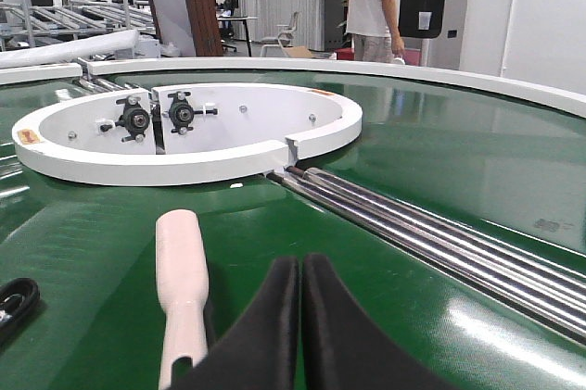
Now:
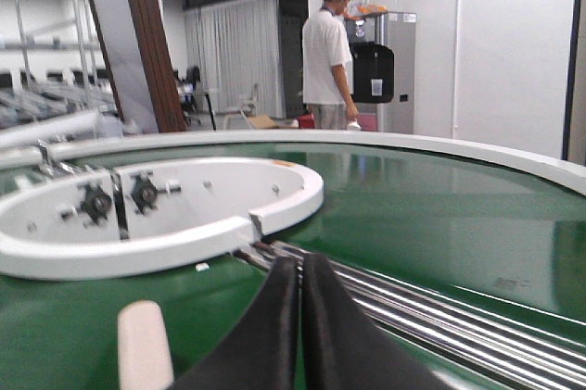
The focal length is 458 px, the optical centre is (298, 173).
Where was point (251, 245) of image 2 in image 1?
[285, 170]
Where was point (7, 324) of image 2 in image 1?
[50, 222]
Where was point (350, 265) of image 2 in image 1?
[385, 195]
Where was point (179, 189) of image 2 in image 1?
[215, 111]
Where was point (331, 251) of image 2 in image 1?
[366, 181]
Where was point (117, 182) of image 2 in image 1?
[155, 99]
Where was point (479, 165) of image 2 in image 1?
[527, 106]
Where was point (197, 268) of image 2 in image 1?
[232, 185]
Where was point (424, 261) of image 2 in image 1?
[461, 197]
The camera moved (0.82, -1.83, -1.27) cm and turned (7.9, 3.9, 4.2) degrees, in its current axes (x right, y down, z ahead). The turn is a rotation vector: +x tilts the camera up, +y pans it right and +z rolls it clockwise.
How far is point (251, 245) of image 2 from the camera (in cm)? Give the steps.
Same point in image 1: (285, 170)
Lens distortion: small
With the camera's turn undone = (285, 170) rotated by (-7.9, -3.9, -4.2) degrees = (256, 236)
Shift in y = 236 − 245 = -9 px, too small to triangulate
Depth ≈ 70.8 cm
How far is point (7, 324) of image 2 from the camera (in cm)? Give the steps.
Same point in image 1: (50, 222)
Lens distortion: small
With the camera's turn undone = (50, 222) rotated by (-7.9, -3.9, -4.2) degrees = (7, 311)
Shift in y = 311 − 324 = -13 px
Pixels from centre = 311 − 173 = 138 px
Depth = (focal length × move down − pixels from centre × move ahead) / shift = (458 × (-1.83) − 138 × (-1.27)) / (-13) = (-838.14 − (-175.26)) / (-13) = -662.88 / (-13) = 51.0 cm
